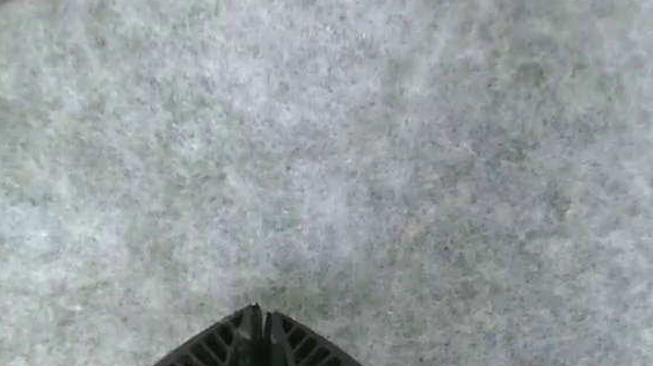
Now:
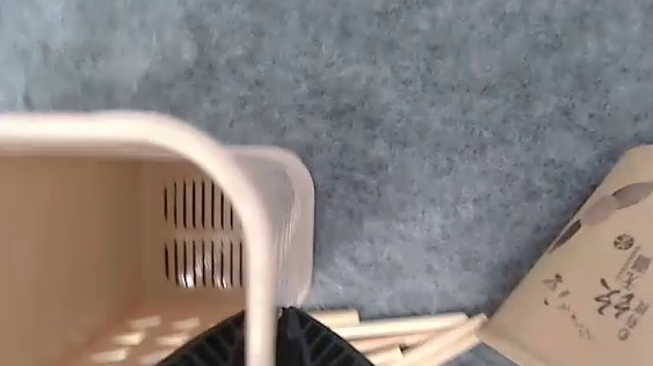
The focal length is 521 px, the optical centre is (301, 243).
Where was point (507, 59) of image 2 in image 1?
out of view
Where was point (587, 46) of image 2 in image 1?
out of view
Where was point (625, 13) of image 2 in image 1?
out of view
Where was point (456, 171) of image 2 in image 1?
out of view
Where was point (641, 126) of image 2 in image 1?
out of view
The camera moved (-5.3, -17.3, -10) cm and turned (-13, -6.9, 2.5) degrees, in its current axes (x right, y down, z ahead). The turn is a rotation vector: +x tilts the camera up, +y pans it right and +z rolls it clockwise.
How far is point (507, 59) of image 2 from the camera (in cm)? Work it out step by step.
Match in image 1: out of view, so can't triangulate
Depth ~ 18.6 cm
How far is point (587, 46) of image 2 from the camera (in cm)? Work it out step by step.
Match in image 1: out of view, so can't triangulate
Depth ~ 18.3 cm
